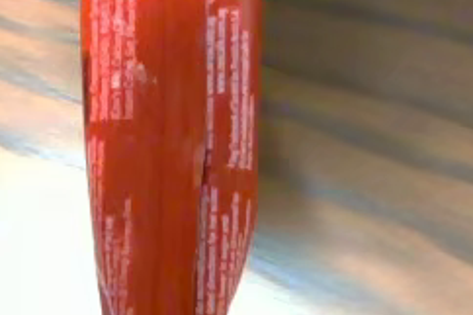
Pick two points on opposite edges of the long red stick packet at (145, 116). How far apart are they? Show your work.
Physical size ≈ 2.4 cm
Opposite edges: (86, 116), (255, 116)
Size in pixels = 255 - 86 = 169 px
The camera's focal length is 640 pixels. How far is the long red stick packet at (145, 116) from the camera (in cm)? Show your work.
Depth = focal length · physical size / size in pixels = 640 · 2.4 / 169 = 9.1 cm
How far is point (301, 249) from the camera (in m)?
0.143
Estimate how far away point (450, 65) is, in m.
0.134
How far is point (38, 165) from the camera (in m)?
0.147
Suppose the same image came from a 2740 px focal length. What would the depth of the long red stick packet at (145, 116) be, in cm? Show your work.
Depth = focal length · physical size / size in pixels = 2740 · 2.4 / 169 = 38.9 cm
